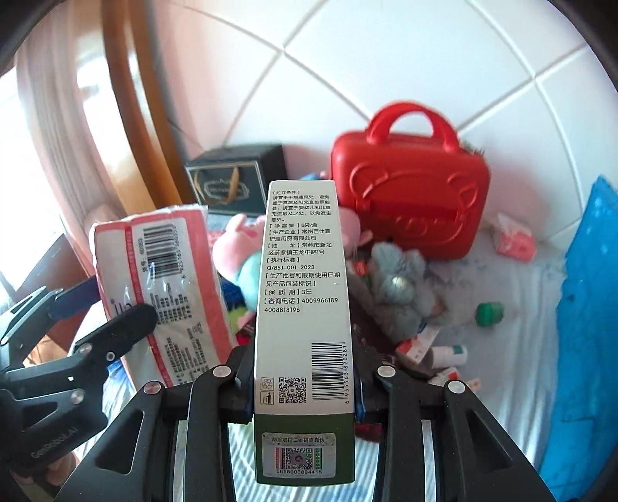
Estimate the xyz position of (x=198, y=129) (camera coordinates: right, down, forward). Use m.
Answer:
(-0.328, -0.404, 0.590)

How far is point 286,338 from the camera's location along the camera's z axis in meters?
0.100

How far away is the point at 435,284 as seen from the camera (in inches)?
16.56

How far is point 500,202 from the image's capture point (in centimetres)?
45.2

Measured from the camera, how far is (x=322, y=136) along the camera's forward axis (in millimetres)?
521

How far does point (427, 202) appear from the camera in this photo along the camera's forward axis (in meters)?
0.356

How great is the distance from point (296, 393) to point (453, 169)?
0.379m

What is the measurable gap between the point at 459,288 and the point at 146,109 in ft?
3.166

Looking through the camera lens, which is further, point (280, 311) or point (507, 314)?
point (507, 314)

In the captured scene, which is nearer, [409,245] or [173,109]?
[409,245]

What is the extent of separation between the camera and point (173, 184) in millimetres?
689

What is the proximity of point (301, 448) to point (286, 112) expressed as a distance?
2.013 ft

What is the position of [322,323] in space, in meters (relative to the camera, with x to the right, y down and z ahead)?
(0.007, 0.027, 0.104)

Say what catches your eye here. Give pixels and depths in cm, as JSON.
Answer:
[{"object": "red case", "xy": [409, 192], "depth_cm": 35.6}, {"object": "green bottle", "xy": [488, 313], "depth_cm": 31.1}]

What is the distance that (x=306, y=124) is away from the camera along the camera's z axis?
0.509 meters

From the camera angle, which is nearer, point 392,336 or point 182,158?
point 392,336

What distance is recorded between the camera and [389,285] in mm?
307

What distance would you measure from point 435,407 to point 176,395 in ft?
0.330
